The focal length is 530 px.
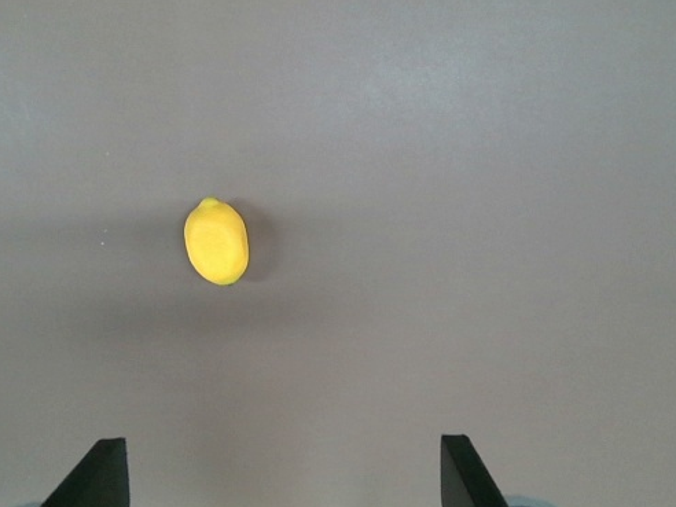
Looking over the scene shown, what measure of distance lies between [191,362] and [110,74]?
1.066ft

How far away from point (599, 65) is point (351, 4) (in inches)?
10.13

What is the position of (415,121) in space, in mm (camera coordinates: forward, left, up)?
(551, -80, 136)

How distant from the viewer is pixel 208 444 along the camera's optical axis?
632mm

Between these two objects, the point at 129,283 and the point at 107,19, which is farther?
the point at 129,283

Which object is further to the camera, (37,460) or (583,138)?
(37,460)

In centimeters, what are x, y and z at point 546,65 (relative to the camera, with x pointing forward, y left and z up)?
(54.0, -20.9, 19.0)

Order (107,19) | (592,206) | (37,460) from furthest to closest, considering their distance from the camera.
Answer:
(37,460) > (592,206) > (107,19)

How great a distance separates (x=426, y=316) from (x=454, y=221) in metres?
0.110

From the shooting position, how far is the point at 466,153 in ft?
1.832

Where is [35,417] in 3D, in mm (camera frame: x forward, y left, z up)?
(623, 365, -197)

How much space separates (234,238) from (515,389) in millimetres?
364

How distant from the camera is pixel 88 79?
539 mm

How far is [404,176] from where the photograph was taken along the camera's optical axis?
56.4 centimetres

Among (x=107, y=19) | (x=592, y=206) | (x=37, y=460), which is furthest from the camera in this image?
(x=37, y=460)

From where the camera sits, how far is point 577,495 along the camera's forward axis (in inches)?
25.49

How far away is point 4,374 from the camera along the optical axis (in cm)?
61.1

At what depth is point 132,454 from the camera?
63.4 centimetres

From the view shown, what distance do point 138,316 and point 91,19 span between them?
1.043 ft

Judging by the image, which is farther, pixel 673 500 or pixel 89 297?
pixel 673 500

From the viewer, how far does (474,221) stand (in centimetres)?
57.4

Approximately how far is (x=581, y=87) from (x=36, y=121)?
1.863ft

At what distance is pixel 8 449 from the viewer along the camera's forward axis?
63.3 cm
